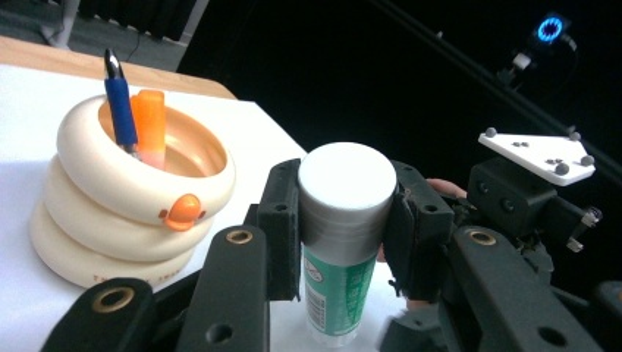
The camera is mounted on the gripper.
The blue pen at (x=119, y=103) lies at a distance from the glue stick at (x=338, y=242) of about 16 centimeters.
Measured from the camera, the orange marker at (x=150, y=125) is 20 centimeters away.
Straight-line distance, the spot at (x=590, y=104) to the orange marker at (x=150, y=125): 115 centimeters.
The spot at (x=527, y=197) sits 18 centimeters from the camera.
